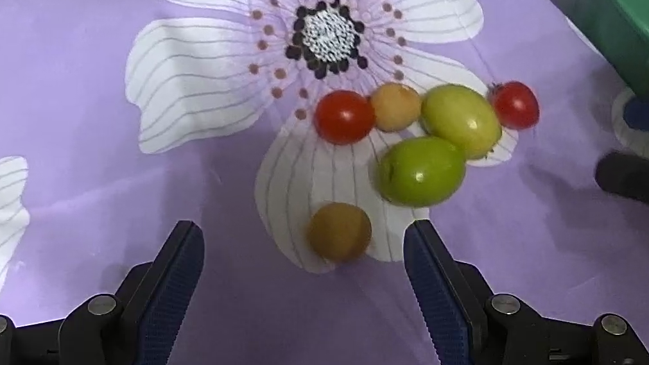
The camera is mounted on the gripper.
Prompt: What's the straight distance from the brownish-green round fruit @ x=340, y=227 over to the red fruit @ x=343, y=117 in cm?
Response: 6

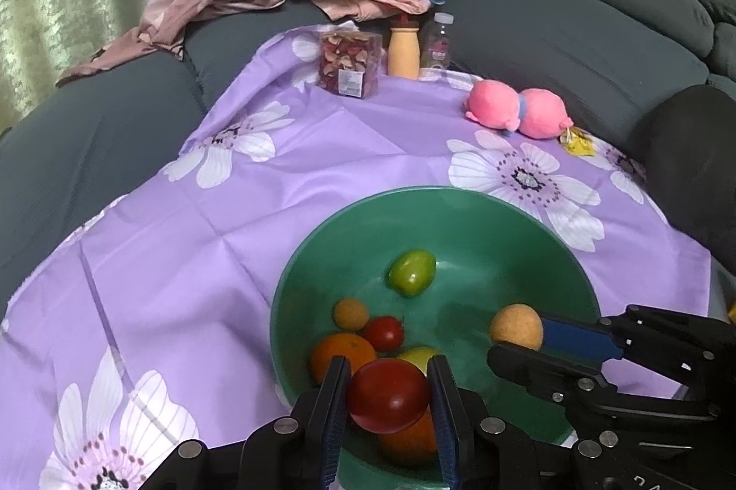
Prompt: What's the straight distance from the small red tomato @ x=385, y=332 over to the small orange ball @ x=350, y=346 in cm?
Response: 3

